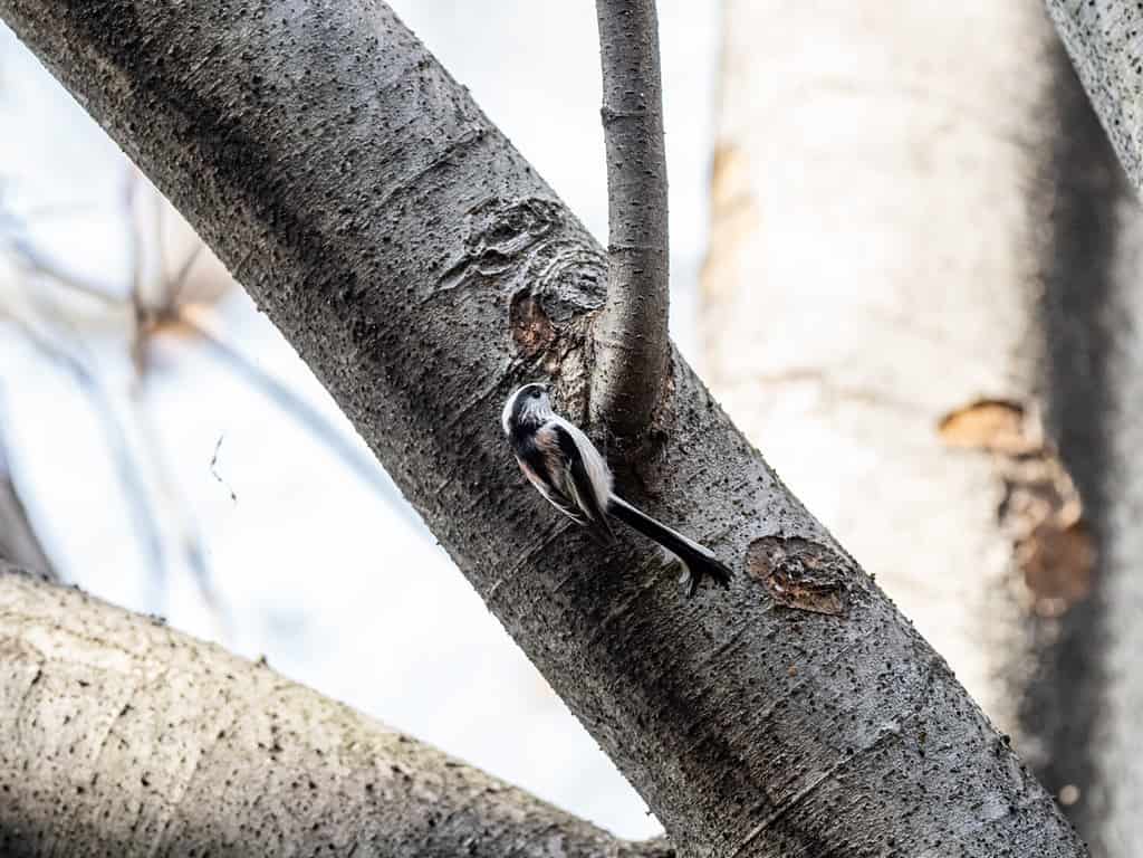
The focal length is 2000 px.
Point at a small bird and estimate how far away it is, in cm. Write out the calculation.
Location: (587, 482)
Endpoints: (506, 409), (727, 584)
Size in the image = √((727 − 506)² + (584 − 409)²) = 282 px
Physical size ≈ 13.2 cm
Distance from the camera = focal length × physical size / size in the image = 2000 × 13.2 / 282 = 93.6 cm
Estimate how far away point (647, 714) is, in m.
0.951
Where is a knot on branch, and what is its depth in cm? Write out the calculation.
Location: (803, 574)
Endpoints: (747, 552), (849, 593)
Size in the image = √((849 − 747)² + (593 − 552)²) = 110 px
Physical size ≈ 5.3 cm
Distance from the camera = focal length × physical size / size in the image = 2000 × 5.3 / 110 = 96.4 cm
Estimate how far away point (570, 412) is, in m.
0.949
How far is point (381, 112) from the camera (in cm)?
100.2
